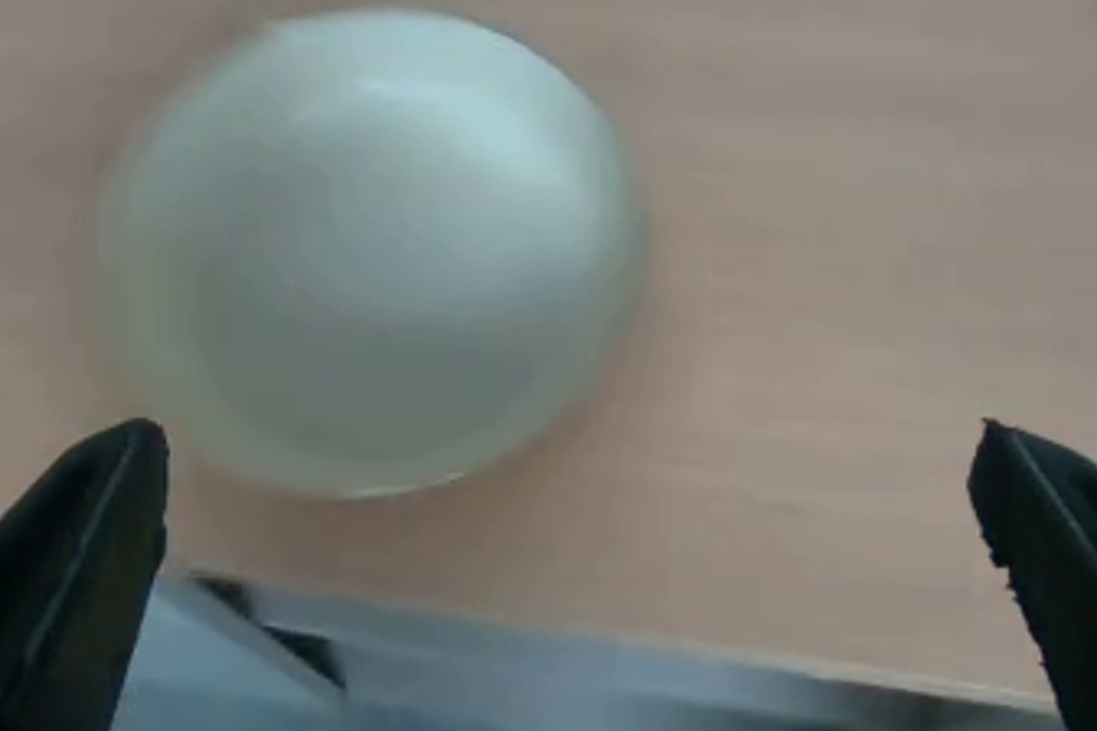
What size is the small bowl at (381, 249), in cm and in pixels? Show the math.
Real span: about 14.7 cm
Edges: (110, 295), (641, 207)
Apparent span = sqrt((641 - 110)^2 + (295 - 207)^2) = 538 px
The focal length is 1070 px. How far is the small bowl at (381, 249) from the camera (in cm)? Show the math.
Distance = focal length * real span / apparent span = 1070 * 14.7 / 538 = 29.2 cm
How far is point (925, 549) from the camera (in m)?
0.28
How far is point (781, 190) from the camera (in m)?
0.31
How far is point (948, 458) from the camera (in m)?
0.28
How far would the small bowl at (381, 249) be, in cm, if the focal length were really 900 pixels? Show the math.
Distance = focal length * real span / apparent span = 900 * 14.7 / 538 = 24.6 cm
